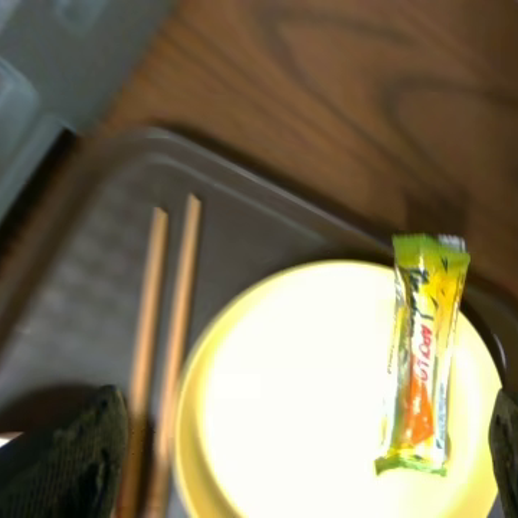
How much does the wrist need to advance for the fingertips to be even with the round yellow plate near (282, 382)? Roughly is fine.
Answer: 15 cm
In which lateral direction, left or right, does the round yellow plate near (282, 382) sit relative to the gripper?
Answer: Left
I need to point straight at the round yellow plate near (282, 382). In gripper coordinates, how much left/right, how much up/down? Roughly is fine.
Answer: 1 cm to the left / 11 cm down
